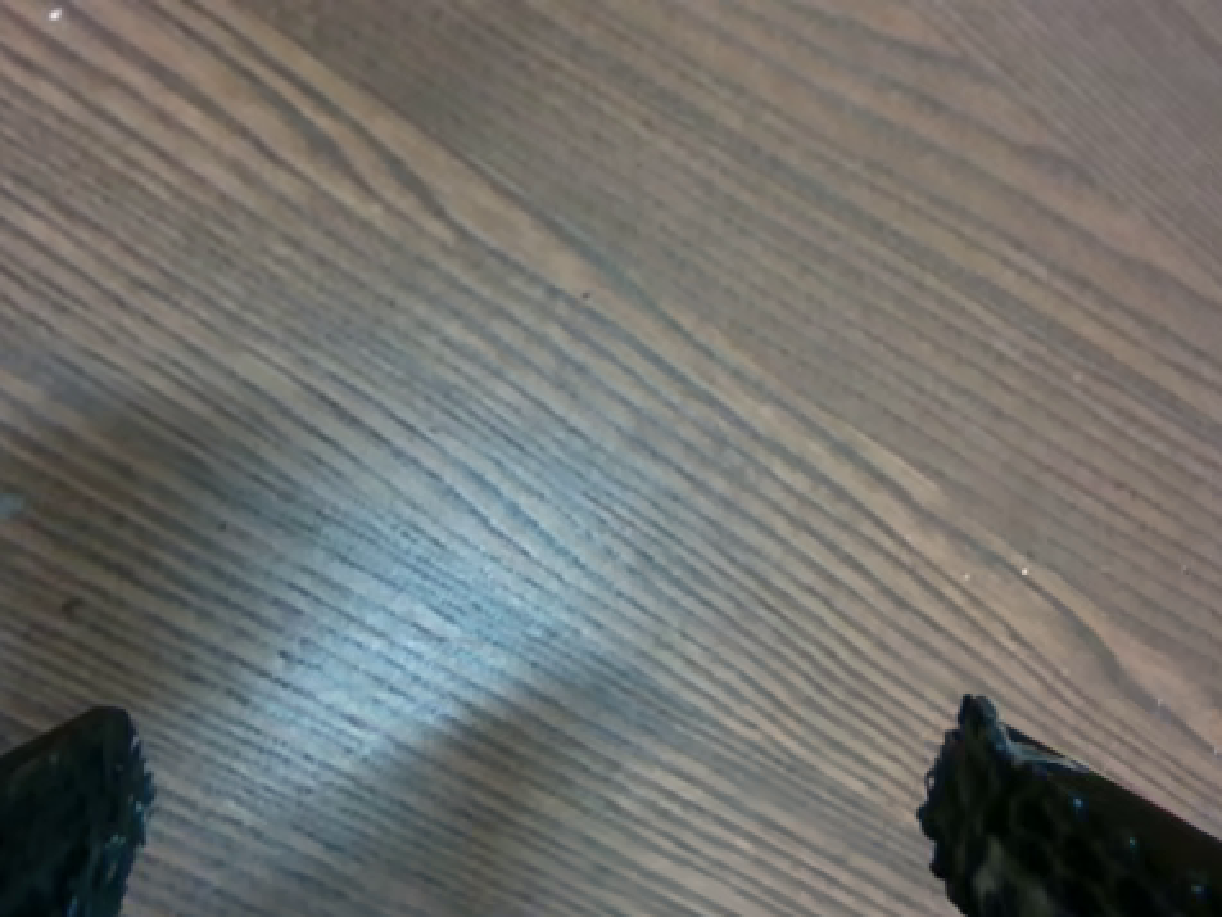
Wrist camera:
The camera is 14.7 cm above the table.
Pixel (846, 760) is 0.0 cm above the table.
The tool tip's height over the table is 5.4 cm.
